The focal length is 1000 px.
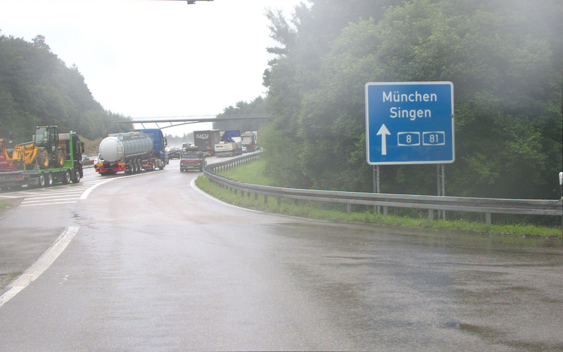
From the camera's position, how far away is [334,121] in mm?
34705

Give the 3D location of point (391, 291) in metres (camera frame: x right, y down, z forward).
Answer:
(1.31, 1.39, 11.80)

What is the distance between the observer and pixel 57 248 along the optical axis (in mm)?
17582

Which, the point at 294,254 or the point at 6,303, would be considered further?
the point at 294,254

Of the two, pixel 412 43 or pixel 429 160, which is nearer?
pixel 429 160

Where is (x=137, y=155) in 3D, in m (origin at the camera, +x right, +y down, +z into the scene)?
(-11.22, -1.33, 79.29)

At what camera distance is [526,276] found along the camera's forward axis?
13563 millimetres

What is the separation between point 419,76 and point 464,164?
3.20 m

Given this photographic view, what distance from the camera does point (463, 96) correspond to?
1256 inches

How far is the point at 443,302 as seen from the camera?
1093 centimetres

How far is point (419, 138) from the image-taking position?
2804cm

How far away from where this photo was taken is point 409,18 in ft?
114

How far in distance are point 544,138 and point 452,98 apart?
15.2ft

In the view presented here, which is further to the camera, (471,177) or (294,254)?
(471,177)

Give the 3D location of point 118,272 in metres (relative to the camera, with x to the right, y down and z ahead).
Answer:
(-2.24, 1.38, 13.94)

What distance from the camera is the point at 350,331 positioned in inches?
356

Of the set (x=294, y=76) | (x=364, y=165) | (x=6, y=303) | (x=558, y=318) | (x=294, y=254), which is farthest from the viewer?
(x=294, y=76)

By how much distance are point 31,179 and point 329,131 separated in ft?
82.0

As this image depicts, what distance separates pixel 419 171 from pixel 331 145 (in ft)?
10.9

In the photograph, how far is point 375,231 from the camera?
83.7ft

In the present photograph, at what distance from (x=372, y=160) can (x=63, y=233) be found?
45.2 feet

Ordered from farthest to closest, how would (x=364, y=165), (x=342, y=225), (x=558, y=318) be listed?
(x=364, y=165) > (x=342, y=225) > (x=558, y=318)

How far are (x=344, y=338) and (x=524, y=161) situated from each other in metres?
23.4
